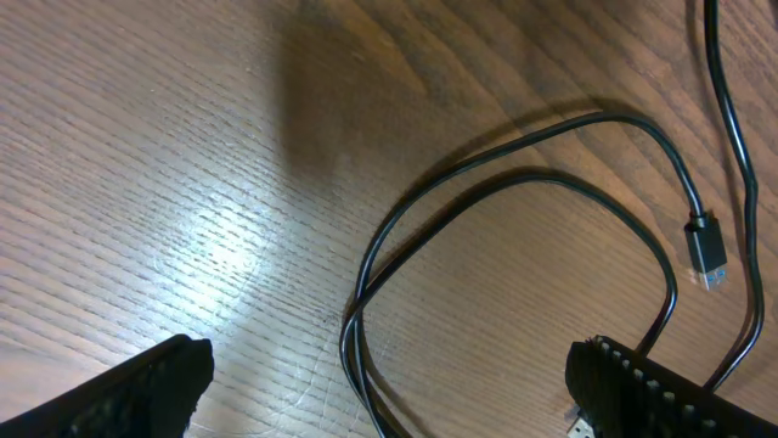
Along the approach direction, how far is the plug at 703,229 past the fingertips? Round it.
Something like 11 centimeters.
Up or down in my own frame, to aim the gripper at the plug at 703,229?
It's down in the gripper's frame.
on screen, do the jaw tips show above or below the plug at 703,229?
In the shot, the jaw tips are below the plug at 703,229.
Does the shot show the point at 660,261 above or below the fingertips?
The point at 660,261 appears above the fingertips in the shot.
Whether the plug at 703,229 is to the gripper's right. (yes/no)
Yes
